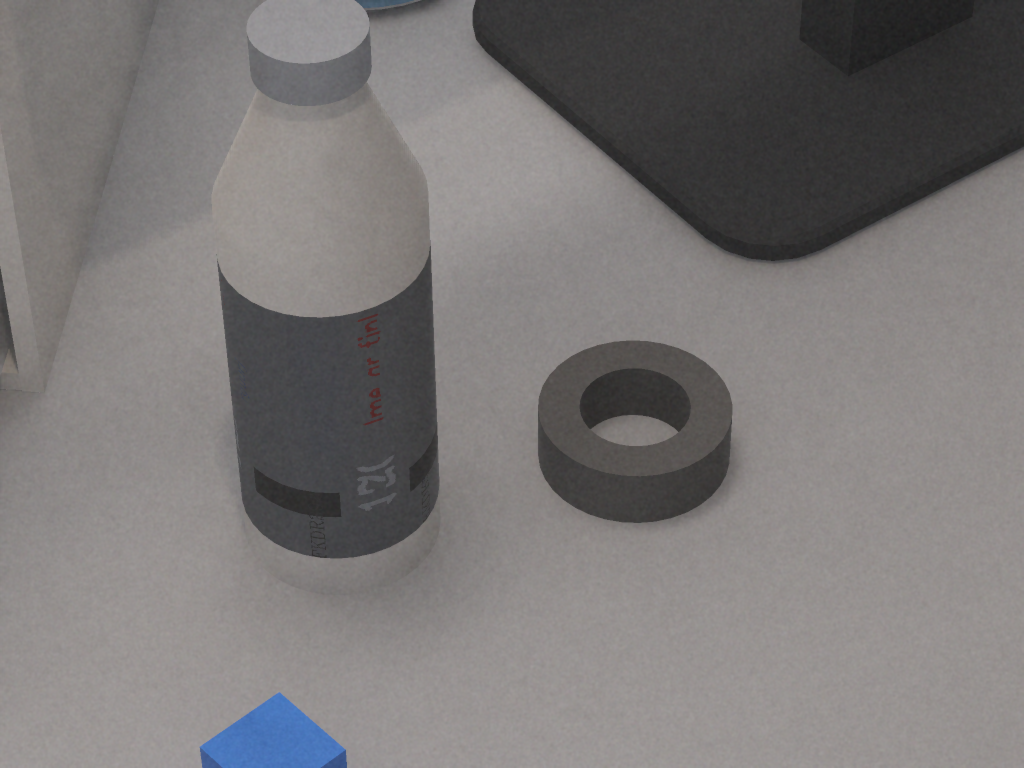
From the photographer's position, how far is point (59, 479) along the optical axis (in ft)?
2.776

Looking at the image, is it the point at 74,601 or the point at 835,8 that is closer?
the point at 74,601

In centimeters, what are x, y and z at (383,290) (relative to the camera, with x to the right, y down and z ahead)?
(-3.3, -2.4, 74.1)

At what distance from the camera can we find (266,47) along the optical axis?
27.75 inches

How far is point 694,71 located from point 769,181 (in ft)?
0.199

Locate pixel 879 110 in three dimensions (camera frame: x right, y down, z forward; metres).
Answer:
(0.120, -0.089, 0.950)

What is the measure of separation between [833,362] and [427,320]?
0.163m

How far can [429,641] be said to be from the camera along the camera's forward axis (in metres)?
0.800

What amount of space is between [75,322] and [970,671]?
0.294 m

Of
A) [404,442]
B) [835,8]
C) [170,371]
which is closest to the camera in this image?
[404,442]

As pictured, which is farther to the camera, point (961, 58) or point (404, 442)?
point (961, 58)

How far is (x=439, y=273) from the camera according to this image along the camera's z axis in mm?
910

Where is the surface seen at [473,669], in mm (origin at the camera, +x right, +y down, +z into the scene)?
(-10, 78, 793)

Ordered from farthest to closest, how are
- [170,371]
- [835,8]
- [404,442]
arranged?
[835,8], [170,371], [404,442]

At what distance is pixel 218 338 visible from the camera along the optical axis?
2.916 feet

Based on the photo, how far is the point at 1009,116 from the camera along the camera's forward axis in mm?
947

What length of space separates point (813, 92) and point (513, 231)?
0.375 feet

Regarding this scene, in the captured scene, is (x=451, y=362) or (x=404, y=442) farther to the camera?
(x=451, y=362)

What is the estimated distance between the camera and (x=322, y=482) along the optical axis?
0.782m

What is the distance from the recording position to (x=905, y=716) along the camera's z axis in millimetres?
780

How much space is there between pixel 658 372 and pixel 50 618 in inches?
7.40

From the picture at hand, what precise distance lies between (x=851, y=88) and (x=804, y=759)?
0.901ft

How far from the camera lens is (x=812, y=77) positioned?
0.963 metres
